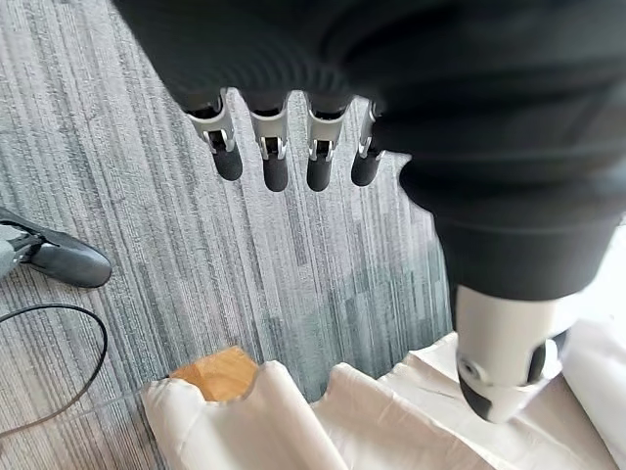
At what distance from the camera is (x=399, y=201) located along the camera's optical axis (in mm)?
886

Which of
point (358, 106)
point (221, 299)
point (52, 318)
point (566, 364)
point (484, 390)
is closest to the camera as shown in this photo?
point (484, 390)

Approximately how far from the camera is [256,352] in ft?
2.21

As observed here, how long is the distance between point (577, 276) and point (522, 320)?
16 mm

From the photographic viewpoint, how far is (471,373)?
0.09 metres

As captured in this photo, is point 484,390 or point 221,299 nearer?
point 484,390

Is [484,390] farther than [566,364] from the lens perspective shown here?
No

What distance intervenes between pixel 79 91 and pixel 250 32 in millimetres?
599

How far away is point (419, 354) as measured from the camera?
0.53 metres

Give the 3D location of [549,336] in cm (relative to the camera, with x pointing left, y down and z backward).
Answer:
(-5.9, 2.2, -7.8)

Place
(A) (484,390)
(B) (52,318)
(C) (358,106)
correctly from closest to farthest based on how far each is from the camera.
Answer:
(A) (484,390)
(B) (52,318)
(C) (358,106)

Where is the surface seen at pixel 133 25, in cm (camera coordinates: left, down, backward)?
(3.8, -4.6, -6.3)

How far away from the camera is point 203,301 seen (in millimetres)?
609

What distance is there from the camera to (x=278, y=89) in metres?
0.08

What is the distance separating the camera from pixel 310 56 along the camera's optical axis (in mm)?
63

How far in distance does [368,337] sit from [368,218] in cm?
33.3

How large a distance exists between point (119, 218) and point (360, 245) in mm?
545

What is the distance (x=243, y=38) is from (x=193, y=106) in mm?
61

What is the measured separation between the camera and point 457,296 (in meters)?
0.09

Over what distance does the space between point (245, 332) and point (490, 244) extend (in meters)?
0.65

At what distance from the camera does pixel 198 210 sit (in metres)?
0.59

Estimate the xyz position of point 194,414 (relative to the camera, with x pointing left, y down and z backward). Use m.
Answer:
(0.174, 0.228, -0.431)
